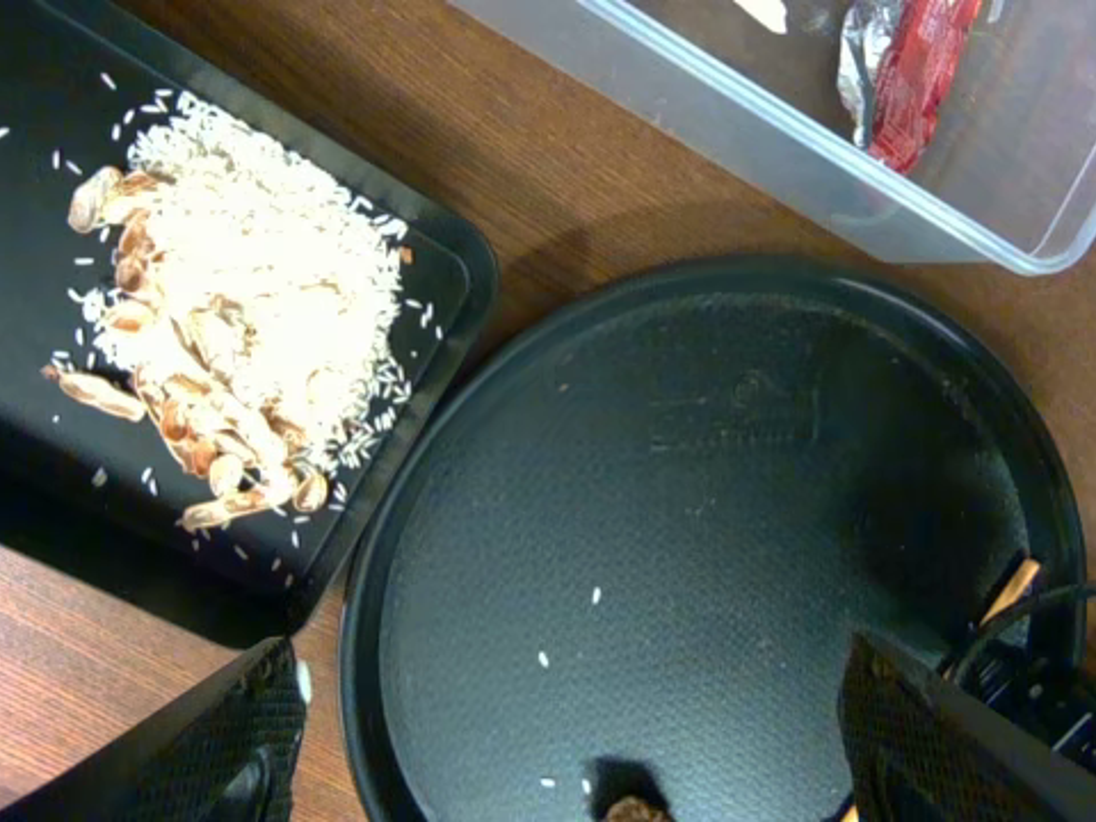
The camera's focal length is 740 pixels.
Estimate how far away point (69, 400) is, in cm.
29.5
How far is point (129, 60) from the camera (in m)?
0.285
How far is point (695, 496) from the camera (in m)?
0.346
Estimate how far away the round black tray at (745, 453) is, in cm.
36.2
